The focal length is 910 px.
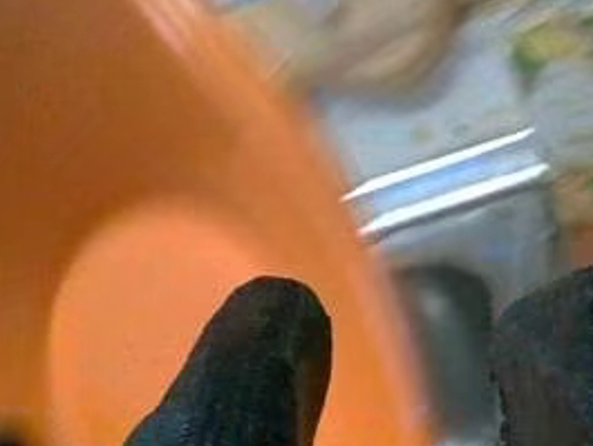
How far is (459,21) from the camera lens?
1.922 ft

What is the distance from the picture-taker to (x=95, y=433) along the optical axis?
25.2 cm

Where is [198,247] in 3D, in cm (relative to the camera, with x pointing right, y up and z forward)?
(-2.5, -0.6, 22.7)

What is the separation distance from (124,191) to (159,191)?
12 mm

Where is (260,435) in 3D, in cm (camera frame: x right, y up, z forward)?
(-0.3, -1.6, 7.0)

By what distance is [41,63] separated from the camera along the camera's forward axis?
0.690ft

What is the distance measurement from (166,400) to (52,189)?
0.175 m

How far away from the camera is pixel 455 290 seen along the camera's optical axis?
1.682 feet

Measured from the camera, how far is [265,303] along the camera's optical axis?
9.4 cm

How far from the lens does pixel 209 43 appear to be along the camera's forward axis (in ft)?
0.503

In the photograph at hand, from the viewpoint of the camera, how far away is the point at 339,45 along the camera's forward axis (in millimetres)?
592

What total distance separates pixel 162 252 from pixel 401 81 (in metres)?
0.389

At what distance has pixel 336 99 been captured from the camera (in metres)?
0.629

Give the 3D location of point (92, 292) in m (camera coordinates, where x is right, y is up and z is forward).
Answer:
(-0.056, -0.019, 0.252)

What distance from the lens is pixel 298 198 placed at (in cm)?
14.9
